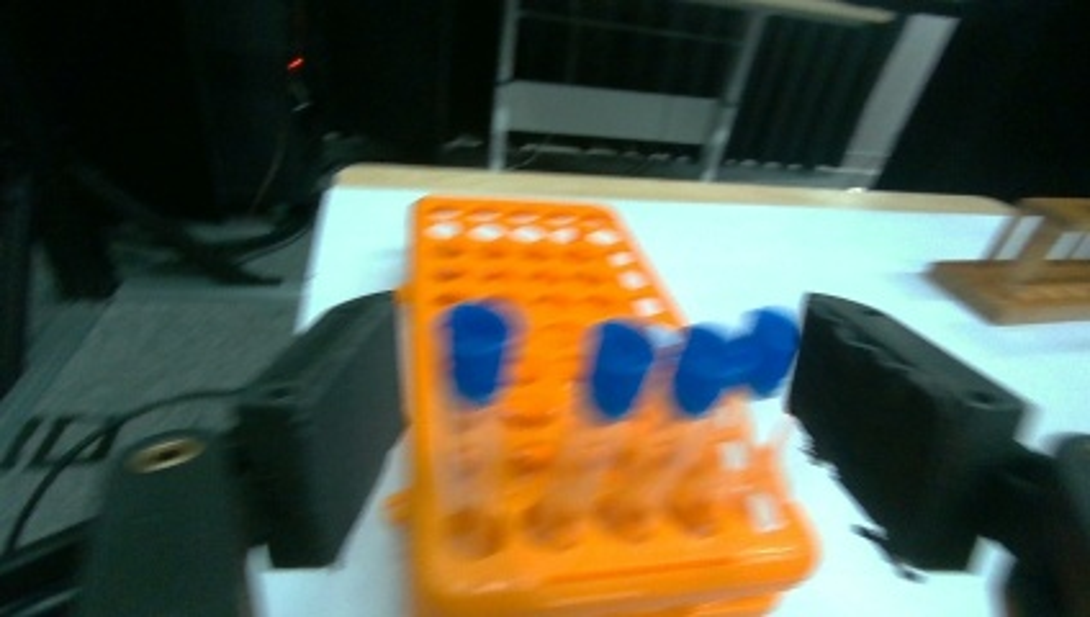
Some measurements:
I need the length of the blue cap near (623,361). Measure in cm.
2.2 cm
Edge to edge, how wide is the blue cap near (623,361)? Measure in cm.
1.1 cm
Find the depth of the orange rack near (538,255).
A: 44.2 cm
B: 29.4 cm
B
